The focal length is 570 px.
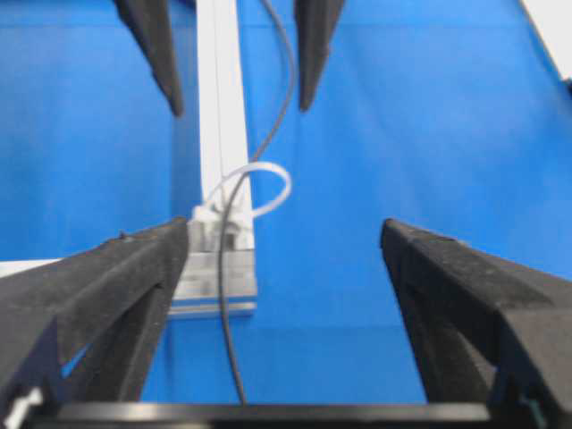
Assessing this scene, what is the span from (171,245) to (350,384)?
0.716 feet

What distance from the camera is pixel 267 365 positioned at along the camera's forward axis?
32.8cm

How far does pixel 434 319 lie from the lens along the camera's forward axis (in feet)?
0.417

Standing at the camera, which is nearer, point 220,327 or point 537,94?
point 220,327

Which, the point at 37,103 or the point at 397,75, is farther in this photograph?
the point at 397,75

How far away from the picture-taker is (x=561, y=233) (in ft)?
1.320

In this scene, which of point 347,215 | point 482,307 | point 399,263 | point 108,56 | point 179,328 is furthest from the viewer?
point 108,56

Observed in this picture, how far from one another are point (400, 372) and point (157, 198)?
7.60 inches

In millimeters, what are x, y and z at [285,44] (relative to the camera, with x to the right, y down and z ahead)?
(8, -143, 489)

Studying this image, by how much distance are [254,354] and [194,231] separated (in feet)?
0.268

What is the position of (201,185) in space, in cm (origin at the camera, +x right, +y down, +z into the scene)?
(-5.2, -1.8, 39.8)

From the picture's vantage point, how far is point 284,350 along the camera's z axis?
33.4 centimetres

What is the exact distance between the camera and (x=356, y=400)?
321 millimetres

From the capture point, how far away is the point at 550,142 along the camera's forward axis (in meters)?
0.454

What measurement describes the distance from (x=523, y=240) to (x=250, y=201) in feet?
0.629

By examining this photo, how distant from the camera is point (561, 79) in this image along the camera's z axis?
499 millimetres

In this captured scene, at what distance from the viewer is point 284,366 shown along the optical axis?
0.329m

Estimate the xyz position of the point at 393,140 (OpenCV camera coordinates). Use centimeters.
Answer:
(9.1, -5.4, 43.9)

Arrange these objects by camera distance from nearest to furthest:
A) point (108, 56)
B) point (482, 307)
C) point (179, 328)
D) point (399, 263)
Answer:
point (482, 307) → point (399, 263) → point (179, 328) → point (108, 56)

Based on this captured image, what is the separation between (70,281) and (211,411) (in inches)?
1.52

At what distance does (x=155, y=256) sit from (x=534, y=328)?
3.11 inches

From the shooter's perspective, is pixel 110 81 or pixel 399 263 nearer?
pixel 399 263

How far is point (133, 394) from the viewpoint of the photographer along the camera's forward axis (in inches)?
4.78
